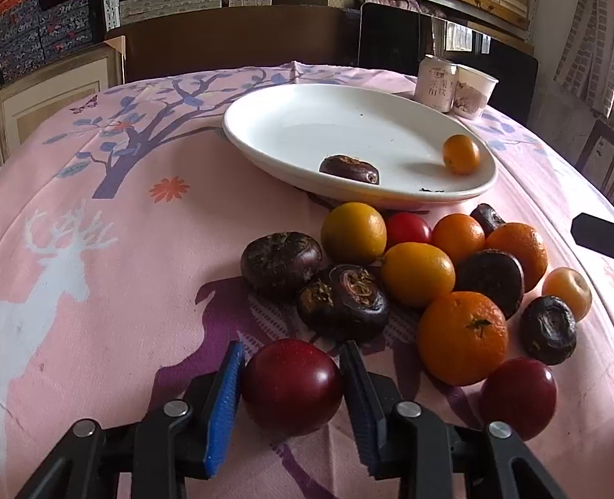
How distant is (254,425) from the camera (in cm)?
11.3

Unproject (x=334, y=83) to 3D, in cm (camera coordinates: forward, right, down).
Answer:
(47.0, 4.9, -27.9)

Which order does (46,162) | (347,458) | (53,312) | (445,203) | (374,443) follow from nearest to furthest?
(374,443)
(347,458)
(53,312)
(445,203)
(46,162)

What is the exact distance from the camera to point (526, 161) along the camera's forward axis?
34.1cm

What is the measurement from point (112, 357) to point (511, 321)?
0.742 ft

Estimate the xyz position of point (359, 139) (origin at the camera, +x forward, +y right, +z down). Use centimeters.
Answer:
(30.0, 5.4, -11.1)

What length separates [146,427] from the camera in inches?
2.41

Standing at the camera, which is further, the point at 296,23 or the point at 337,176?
the point at 296,23

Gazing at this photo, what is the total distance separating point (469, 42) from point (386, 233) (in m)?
2.606

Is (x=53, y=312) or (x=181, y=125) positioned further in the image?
(x=181, y=125)

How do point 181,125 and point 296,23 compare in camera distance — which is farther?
point 296,23

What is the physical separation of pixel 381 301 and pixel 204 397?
9.2cm

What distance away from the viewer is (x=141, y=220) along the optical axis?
196mm

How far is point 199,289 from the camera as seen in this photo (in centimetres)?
16.1

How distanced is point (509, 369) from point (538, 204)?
24.9 cm

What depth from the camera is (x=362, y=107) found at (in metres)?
0.358

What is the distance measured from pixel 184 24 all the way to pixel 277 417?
121.3 centimetres

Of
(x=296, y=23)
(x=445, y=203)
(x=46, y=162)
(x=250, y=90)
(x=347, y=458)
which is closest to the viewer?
(x=347, y=458)

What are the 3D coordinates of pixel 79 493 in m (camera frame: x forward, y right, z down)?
(0.036, -0.047, 0.050)

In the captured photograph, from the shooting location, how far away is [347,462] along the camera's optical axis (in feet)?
0.341

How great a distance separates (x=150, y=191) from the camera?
0.221m

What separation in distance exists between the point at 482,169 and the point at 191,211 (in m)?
0.246

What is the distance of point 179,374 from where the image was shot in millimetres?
125
